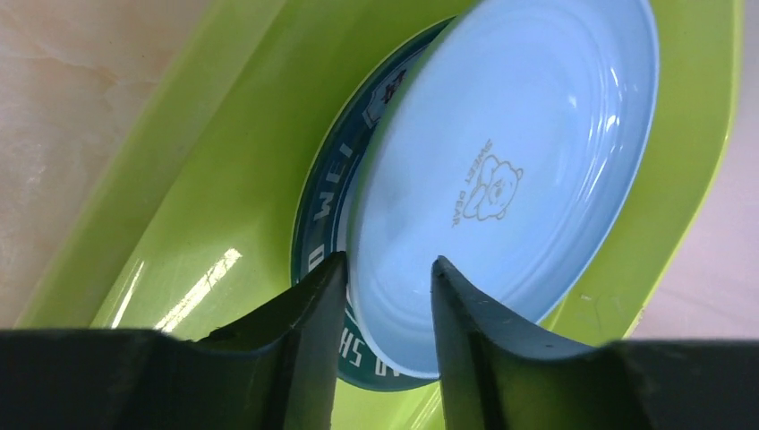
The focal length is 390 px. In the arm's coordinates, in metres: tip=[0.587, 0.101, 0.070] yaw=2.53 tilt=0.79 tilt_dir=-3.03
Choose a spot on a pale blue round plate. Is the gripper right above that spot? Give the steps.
Pale blue round plate: pixel (498, 166)
Where the gripper would land: (372, 256)
Offset right in the picture ≈ 0.072 m
Offset up in the picture ≈ 0.026 m
Picture right, in the arm's axes = (cos(yaw), sin(yaw)) = (cos(2.53), sin(2.53)) = (-0.819, 0.574)
Picture up, in the arm's axes = (-sin(yaw), cos(yaw)) = (-0.574, -0.819)
Move = offset right × picture right + offset up × picture up = 0.072 × (-0.819, 0.574) + 0.026 × (-0.574, -0.819) = (-0.074, 0.020) m
Goal = tip + move = (0.587, 0.101) + (-0.074, 0.020) = (0.513, 0.121) m
Distance to move = √((-0.074)² + 0.020²) = 0.077 m
Lined up (within 0.02 m)? 0.077 ≥ 0.02, so no
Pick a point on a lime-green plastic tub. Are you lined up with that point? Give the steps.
Lime-green plastic tub: pixel (172, 262)
Where the gripper would land: (372, 256)
Offset right in the picture ≈ -0.067 m
Offset up in the picture ≈ 0.005 m
Picture right, in the arm's axes = (cos(yaw), sin(yaw)) = (cos(2.53), sin(2.53)) = (-0.819, 0.574)
Picture up, in the arm's axes = (-sin(yaw), cos(yaw)) = (-0.574, -0.819)
Move = offset right × picture right + offset up × picture up = -0.067 × (-0.819, 0.574) + 0.005 × (-0.574, -0.819) = (0.052, -0.043) m
Goal = tip + move = (0.587, 0.101) + (0.052, -0.043) = (0.639, 0.058) m
Distance to move = √(0.052² + (-0.043)²) = 0.067 m
Lined up (within 0.02 m)? 0.067 ≥ 0.02, so no
